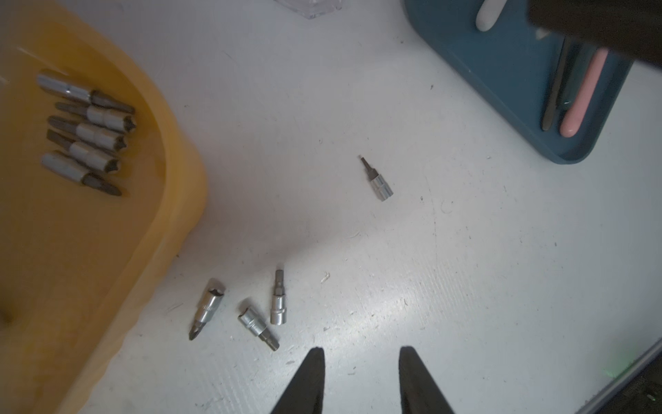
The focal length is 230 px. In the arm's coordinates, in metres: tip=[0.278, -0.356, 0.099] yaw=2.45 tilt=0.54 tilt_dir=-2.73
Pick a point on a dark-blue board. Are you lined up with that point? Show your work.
Dark-blue board: pixel (507, 63)
Where the gripper would land: (314, 287)
Gap right in the picture ≈ 0.176 m
Gap up in the picture ≈ 0.181 m
Picture right, in the arm's axes = (cos(yaw), sin(yaw)) = (cos(2.45), sin(2.45)) = (-0.770, 0.638)
Picture up, in the arm's axes = (-sin(yaw), cos(yaw)) = (-0.638, -0.770)
Move = gap right × picture right + gap up × picture up = 0.176 × (-0.770, 0.638) + 0.181 × (-0.638, -0.770) = (-0.251, -0.027) m
Target = tip + move = (0.278, -0.356) + (-0.251, -0.027) = (0.027, -0.383) m
Length of the move = √((-0.251)² + (-0.027)²) = 0.252 m
Lined up (within 0.02 m)? 0.252 ≥ 0.02, so no
